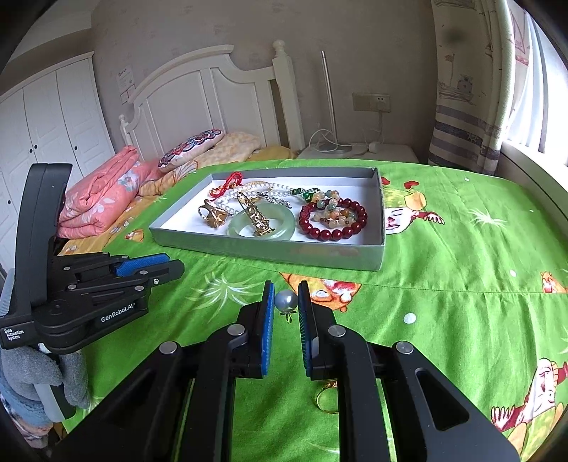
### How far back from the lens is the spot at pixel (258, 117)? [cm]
Roughly 100.2 cm.

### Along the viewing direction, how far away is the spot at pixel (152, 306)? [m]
Roughly 0.191 m.

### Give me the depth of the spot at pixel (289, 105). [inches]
Roughly 35.6 in.

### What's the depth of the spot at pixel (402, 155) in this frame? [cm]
Roughly 75.6 cm.

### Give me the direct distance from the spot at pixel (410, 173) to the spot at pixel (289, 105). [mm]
Roughly 795 mm.

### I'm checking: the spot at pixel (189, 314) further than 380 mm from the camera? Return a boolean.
False

